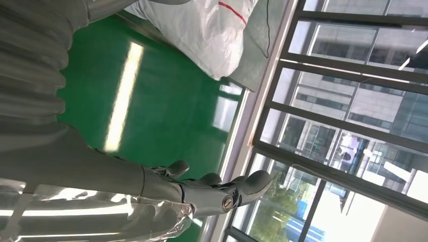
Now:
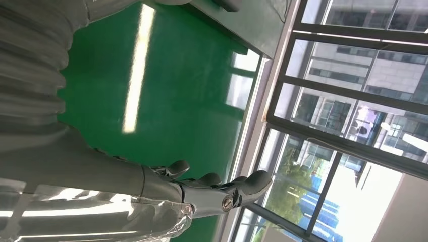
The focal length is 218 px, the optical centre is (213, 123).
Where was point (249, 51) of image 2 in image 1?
[231, 83]
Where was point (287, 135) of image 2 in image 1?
[273, 160]
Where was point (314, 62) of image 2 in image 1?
[300, 88]
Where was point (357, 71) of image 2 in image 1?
[341, 99]
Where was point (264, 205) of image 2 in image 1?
[249, 230]
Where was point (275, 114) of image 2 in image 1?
[261, 139]
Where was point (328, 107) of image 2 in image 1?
[314, 131]
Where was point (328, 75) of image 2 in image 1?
[314, 101]
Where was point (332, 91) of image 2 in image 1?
[317, 119]
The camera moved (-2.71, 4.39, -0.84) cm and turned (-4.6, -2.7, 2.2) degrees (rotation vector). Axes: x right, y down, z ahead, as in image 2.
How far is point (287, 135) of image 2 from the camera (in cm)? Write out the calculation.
Same point in image 1: (273, 160)
Lens distortion: small
Without the rotation = (273, 160) rotated by (4.6, 2.7, -2.2) degrees = (285, 140)
Disparity in y = 140 - 135 = 5 px, too small to triangulate
Depth by eye ≈ 257.5 cm
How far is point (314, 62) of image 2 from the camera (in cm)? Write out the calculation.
Same point in image 1: (300, 88)
Lens distortion: small
Without the rotation = (300, 88) rotated by (4.6, 2.7, -2.2) degrees = (312, 65)
Disparity in y = 65 - 62 = 3 px, too small to triangulate
Depth by eye ≈ 247.2 cm
